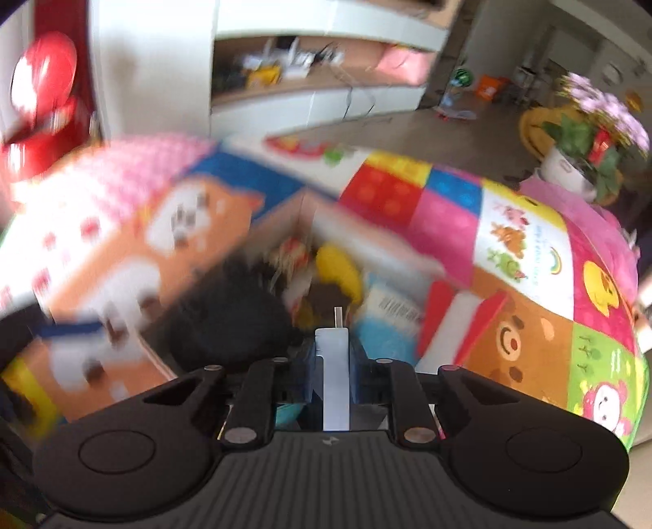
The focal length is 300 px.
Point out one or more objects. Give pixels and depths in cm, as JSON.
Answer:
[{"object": "yellow toy", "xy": [338, 265], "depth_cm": 27.7}, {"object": "pale grey flat box", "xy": [335, 366], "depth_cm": 11.7}, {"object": "blue packet", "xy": [391, 318], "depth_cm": 23.6}]

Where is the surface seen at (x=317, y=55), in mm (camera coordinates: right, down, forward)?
(-77, -1292, 1468)

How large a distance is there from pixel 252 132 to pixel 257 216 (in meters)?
1.14

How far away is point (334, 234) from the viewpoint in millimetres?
284

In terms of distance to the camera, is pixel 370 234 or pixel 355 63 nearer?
pixel 370 234

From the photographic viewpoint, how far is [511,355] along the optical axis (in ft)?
0.97

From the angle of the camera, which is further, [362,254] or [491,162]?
[491,162]

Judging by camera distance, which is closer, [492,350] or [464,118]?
[492,350]

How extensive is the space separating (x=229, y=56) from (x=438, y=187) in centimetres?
126.3

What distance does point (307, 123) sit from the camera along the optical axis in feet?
4.81

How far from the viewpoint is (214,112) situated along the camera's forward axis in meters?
1.06

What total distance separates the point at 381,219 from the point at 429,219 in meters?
0.07

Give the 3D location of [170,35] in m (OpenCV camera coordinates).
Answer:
(-0.534, -0.798, 0.674)

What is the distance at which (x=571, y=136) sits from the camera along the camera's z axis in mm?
739

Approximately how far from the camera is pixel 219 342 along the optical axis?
181 millimetres

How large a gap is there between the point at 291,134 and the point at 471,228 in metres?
1.28

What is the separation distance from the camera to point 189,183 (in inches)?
13.63

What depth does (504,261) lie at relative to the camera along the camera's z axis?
0.39 meters
